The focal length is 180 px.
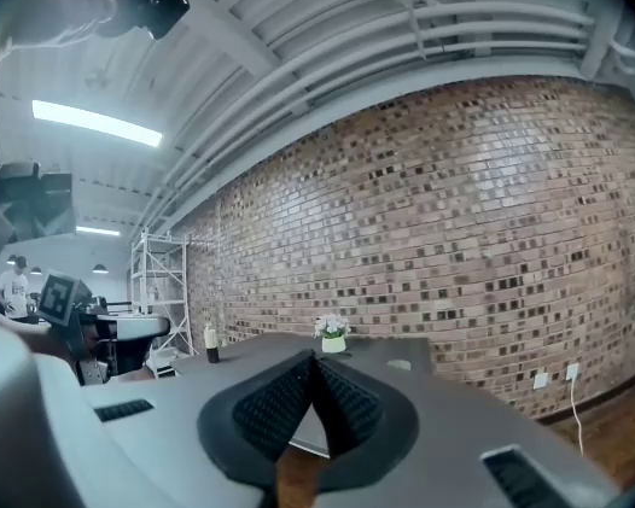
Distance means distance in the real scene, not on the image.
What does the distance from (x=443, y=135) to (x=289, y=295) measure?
1529 millimetres

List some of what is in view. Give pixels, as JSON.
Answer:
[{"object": "cup", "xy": [400, 365]}]

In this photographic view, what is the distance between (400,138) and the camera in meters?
1.041

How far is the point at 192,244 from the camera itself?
88.15 inches

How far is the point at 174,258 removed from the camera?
8.128 feet

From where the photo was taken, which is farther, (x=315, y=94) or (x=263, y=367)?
(x=315, y=94)

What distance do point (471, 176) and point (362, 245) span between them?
2.538ft

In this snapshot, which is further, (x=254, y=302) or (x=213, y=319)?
(x=213, y=319)

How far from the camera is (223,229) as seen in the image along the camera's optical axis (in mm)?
1857

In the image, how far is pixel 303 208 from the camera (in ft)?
4.452

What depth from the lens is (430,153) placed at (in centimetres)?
94.6

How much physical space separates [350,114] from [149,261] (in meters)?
3.099

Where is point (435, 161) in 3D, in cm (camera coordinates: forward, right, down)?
(93.1, 71.2, -56.4)

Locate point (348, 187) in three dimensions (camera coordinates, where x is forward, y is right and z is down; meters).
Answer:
(1.196, 0.210, -0.452)

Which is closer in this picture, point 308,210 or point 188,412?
point 188,412

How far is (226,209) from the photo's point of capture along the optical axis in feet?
6.128

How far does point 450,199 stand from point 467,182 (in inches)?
5.91

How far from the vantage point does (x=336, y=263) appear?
1.192 metres
